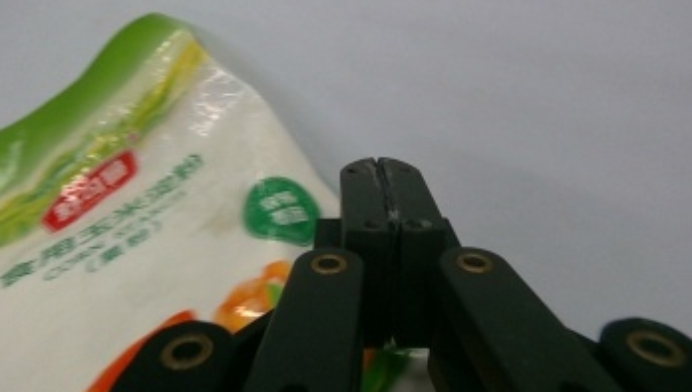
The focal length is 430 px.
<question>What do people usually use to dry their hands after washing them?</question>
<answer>A towel</answer>
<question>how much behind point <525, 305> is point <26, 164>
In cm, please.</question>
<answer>approx. 11.7 centimeters</answer>
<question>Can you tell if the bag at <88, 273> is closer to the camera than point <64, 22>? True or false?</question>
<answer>true</answer>
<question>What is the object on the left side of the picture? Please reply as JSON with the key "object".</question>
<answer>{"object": "plastic food package"}</answer>
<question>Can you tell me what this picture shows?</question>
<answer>A black robot gripper with its jaws closed is in front of a white and green printed plastic package lying on a plain pale grey surface.</answer>
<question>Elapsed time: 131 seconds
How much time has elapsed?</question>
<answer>131 seconds</answer>
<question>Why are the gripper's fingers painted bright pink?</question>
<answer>They aren't pink; they're black.</answer>
